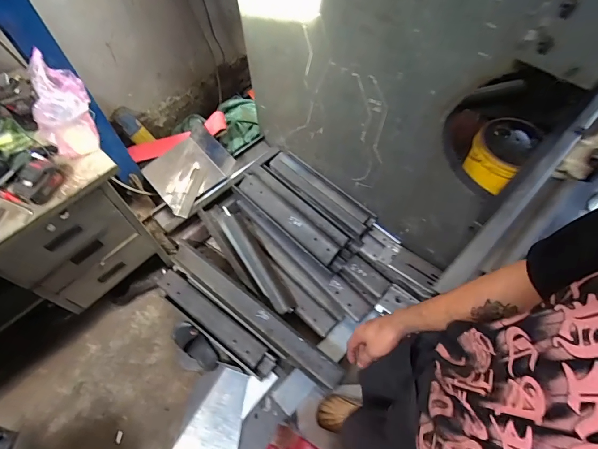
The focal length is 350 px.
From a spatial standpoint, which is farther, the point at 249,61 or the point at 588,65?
the point at 249,61

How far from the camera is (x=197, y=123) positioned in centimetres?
174.3

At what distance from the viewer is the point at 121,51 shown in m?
1.522

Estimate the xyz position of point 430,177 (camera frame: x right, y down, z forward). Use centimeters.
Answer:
(44.8, -16.1, 119.6)

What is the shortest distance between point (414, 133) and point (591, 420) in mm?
980

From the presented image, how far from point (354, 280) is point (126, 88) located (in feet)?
4.579

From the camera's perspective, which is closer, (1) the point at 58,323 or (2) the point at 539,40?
(2) the point at 539,40

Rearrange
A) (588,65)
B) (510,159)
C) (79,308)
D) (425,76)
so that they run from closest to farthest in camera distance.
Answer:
(588,65), (425,76), (79,308), (510,159)

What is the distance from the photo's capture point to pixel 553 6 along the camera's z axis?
59.9 cm

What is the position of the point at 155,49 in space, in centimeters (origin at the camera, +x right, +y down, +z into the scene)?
(-68.4, -83.2, 163.4)

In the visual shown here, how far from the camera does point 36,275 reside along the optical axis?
1085 mm

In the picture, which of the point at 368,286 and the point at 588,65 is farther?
the point at 368,286

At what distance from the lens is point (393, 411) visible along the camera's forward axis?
63.2 centimetres

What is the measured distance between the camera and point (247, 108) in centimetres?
194.2

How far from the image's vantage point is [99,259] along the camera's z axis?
128.5 cm

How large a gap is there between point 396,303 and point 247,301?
0.618 meters

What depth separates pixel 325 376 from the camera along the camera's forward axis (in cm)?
131.7

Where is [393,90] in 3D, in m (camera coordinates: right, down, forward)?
(0.276, -0.393, 1.017)

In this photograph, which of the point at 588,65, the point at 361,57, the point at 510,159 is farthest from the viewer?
the point at 510,159

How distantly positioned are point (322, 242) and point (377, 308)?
14.06 inches

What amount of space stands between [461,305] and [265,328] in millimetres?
1056

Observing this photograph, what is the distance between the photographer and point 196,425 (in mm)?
1326

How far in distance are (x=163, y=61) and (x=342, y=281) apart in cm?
135.9
